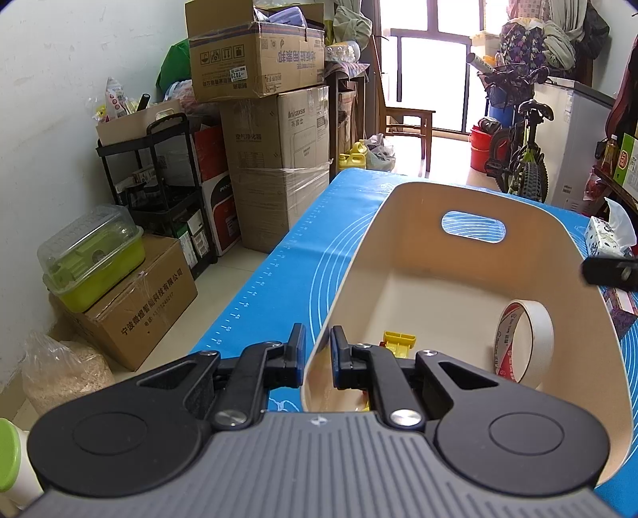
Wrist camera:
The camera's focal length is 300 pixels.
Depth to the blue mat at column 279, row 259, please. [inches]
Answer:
Roughly 15.7 in.
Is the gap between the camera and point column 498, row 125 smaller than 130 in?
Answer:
Yep.
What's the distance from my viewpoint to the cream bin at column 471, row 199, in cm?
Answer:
Roughly 30.0 cm.
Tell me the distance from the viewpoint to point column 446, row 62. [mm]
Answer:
Roughly 2313 mm.
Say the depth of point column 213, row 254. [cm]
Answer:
Roughly 111.7 cm.
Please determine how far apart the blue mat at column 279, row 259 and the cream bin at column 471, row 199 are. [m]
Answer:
Roughly 0.254 m.
